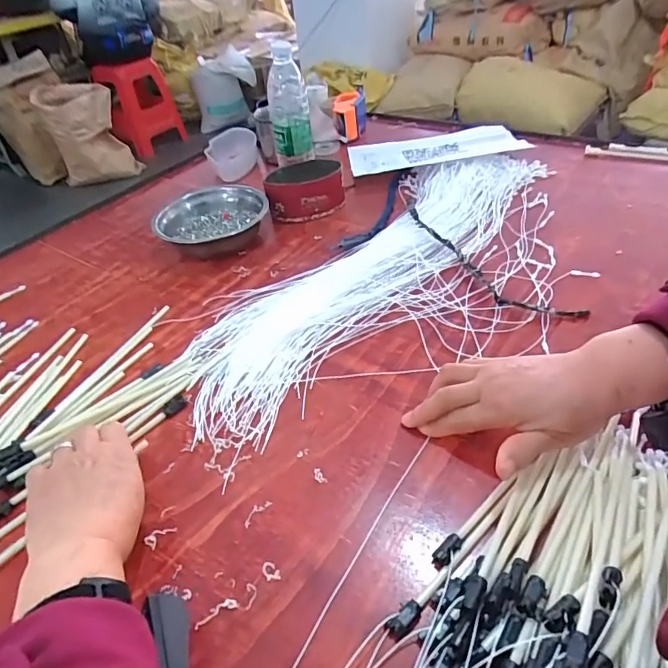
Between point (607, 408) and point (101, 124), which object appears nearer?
point (607, 408)

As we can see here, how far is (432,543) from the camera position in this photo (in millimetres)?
353

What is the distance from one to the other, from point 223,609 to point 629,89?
2793 mm

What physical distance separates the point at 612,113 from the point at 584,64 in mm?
287

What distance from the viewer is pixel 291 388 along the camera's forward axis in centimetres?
47.6

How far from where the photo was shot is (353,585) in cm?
33.6

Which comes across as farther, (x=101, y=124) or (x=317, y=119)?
(x=101, y=124)

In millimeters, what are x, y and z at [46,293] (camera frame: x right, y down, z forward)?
(-390, -55, 648)

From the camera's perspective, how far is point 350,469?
40.6cm

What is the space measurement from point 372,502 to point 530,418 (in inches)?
5.46

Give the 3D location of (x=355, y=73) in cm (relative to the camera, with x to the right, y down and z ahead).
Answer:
(11.4, -138.9, 254.6)

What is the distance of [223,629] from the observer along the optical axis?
1.058 feet

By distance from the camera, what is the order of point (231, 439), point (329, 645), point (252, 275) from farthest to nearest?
point (252, 275), point (231, 439), point (329, 645)

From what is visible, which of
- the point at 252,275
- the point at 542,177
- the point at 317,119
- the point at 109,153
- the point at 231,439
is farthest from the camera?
the point at 109,153

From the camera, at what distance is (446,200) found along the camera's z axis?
0.69 m

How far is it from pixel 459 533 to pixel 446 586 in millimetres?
38

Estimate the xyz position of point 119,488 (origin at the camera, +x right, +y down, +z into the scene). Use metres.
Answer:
(-0.154, 0.111, 0.343)

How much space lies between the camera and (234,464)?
0.42 metres

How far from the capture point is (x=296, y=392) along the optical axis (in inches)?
18.56

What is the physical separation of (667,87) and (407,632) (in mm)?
2475

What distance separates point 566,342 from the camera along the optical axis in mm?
505

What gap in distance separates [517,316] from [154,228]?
1.608 ft

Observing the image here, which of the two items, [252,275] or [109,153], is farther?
[109,153]
